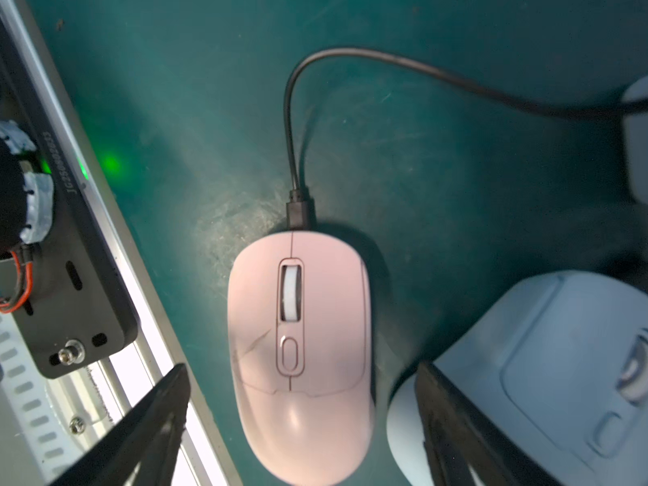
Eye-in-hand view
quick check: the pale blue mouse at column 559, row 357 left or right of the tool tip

right

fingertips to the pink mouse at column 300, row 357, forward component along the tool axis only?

6 mm

